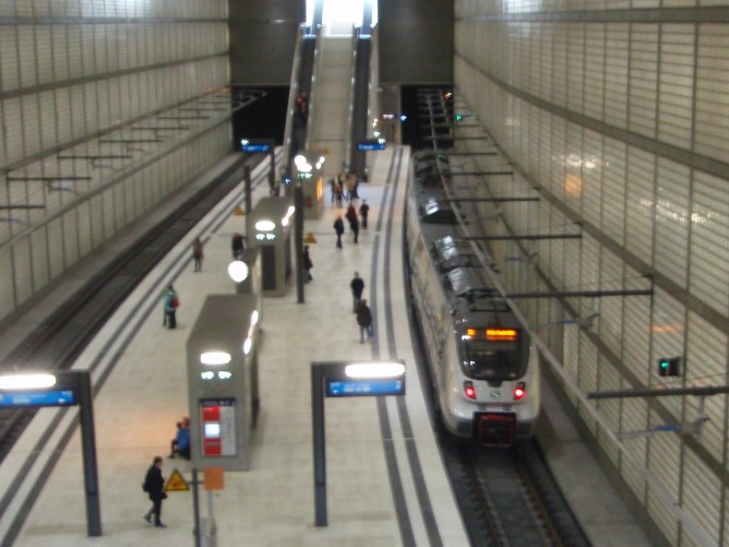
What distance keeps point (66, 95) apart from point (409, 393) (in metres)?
13.6

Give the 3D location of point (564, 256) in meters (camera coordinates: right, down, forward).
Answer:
(3.41, -0.30, 21.18)

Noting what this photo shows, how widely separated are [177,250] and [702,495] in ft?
74.7

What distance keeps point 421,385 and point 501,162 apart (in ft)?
34.3

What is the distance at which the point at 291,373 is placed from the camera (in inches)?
862

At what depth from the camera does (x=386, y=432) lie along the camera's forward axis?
62.6ft

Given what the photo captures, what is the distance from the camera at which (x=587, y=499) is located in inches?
675

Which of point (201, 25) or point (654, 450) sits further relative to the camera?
point (201, 25)

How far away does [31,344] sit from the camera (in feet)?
79.3

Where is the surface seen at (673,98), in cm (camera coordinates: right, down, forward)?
(359, -203, 1438)

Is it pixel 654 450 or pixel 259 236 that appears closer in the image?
pixel 654 450

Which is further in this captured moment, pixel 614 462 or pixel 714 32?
pixel 614 462

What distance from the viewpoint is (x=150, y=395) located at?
67.8 feet

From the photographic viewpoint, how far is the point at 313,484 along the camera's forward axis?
16526 mm

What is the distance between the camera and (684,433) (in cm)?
1377

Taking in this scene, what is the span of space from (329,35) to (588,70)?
42.7m

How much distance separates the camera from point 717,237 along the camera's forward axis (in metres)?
12.7

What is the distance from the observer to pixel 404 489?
16717 mm

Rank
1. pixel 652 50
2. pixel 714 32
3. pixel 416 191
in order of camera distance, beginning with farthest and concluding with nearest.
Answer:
pixel 416 191
pixel 652 50
pixel 714 32

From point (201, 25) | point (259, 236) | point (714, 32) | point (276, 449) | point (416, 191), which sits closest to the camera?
point (714, 32)

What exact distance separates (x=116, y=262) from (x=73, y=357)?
363 inches

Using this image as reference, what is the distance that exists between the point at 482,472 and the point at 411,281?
33.1 ft

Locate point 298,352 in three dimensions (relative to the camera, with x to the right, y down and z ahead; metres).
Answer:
(-1.22, 1.46, 23.33)
